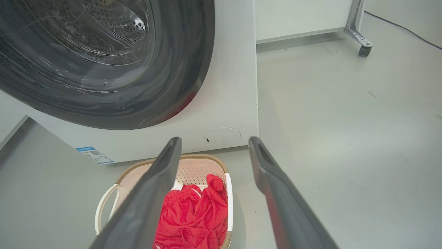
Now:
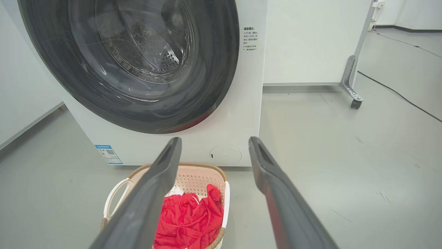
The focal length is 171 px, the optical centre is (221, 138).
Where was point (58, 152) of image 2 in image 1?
[49, 156]
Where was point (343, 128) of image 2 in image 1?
[352, 82]
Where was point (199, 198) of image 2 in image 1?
[201, 189]
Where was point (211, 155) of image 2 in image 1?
[207, 140]
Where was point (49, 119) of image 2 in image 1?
[32, 121]
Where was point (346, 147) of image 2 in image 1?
[358, 105]
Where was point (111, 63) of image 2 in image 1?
[58, 51]
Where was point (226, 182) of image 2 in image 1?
[226, 173]
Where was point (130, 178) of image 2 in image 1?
[118, 183]
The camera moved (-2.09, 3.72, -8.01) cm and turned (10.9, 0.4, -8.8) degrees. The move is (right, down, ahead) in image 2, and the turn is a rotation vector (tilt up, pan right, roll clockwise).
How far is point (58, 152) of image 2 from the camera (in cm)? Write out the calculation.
Same point in image 1: (49, 156)
Lens distortion: too large to triangulate
Estimated depth ~ 89.2 cm
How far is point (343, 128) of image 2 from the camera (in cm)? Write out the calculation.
Same point in image 1: (352, 82)
Lens distortion: small
With the camera's turn undone = (352, 82) rotated by (-10.9, -0.4, 8.8) degrees = (350, 136)
Disparity in y = 136 - 128 = 8 px, too small to triangulate
Estimated depth ~ 80.1 cm
